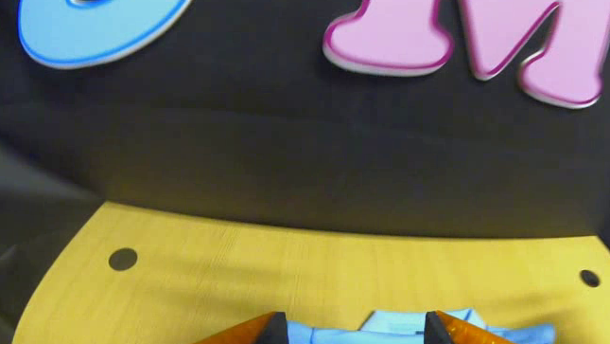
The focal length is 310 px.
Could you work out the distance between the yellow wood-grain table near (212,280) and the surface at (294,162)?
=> approx. 24.4 cm
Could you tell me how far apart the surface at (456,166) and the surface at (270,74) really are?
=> approx. 25.6 cm
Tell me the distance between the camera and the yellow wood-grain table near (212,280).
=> approx. 41.9 cm
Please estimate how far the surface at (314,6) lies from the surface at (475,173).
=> approx. 30.4 cm
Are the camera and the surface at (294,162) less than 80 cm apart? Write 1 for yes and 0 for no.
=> 1
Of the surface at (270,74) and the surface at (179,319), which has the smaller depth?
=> the surface at (270,74)
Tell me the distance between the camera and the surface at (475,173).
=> approx. 35.4 cm
